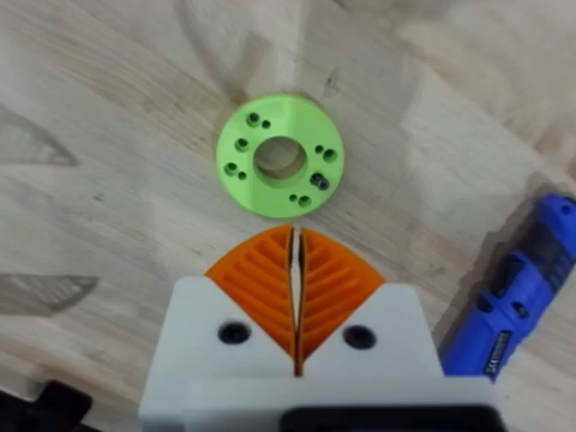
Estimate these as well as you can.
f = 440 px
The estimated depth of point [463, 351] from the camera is 37.1 cm.
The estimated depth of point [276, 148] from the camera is 32.0 cm.
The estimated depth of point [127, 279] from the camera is 37.0 cm.
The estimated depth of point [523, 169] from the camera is 33.8 cm.
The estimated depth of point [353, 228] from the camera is 35.5 cm.
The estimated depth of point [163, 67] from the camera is 29.5 cm.
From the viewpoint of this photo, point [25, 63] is 29.1 cm away.
